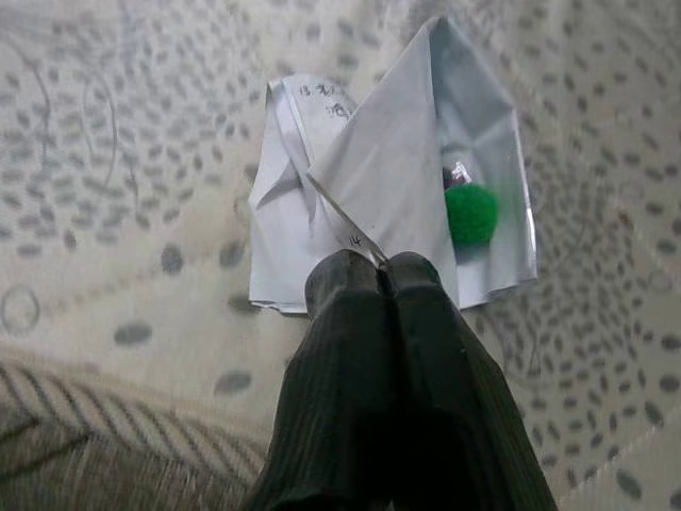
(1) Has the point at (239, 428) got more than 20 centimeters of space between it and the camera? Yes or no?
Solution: No
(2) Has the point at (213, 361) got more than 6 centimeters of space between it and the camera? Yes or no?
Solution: Yes
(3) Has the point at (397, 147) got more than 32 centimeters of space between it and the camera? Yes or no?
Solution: No
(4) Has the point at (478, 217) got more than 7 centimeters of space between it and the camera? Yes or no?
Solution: Yes
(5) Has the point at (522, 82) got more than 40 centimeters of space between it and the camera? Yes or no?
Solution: No
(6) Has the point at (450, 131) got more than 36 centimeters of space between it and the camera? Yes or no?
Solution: No
